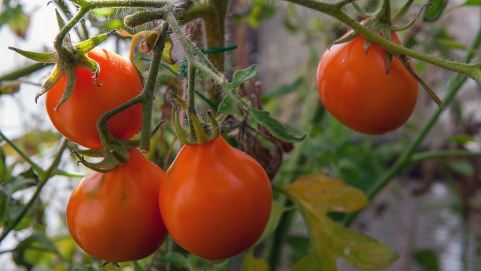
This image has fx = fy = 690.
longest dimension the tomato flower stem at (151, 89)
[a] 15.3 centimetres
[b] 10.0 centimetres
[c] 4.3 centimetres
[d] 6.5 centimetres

[d] 6.5 centimetres

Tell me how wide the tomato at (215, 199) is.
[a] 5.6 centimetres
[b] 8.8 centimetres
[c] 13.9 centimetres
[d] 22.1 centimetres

[a] 5.6 centimetres

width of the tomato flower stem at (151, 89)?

0.5 centimetres

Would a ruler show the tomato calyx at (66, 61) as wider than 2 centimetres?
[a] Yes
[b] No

[a] Yes

